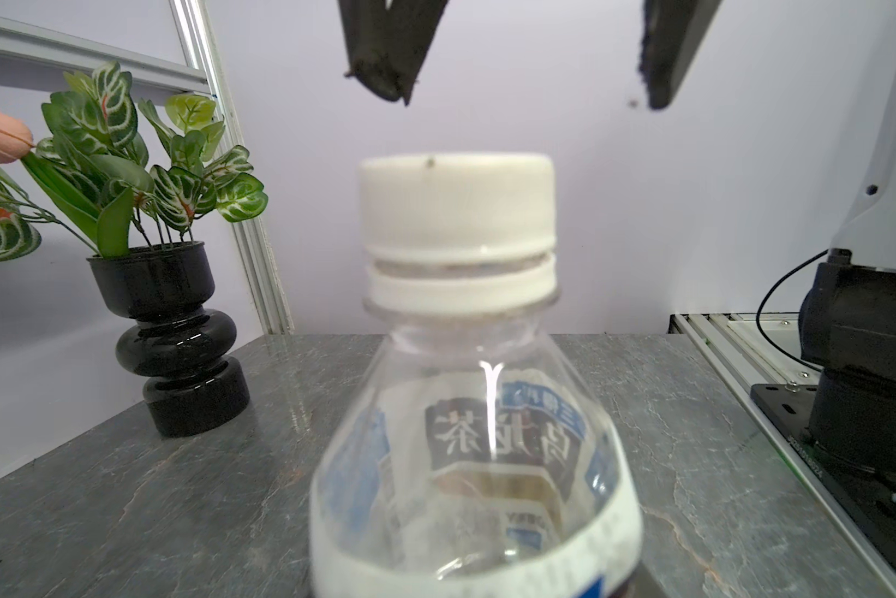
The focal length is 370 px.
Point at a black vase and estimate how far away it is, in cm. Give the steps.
Pixel: (154, 285)
Edge pixels: (148, 247), (202, 431)
Apparent span = sqrt((202 - 148)^2 + (431 - 247)^2) = 192 px
True span: about 18.0 cm
Distance from the camera = focal length * true span / apparent span = 370 * 18.0 / 192 = 34.7 cm
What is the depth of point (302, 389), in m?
0.461
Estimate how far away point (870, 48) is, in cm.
45.0
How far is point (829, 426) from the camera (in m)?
0.272
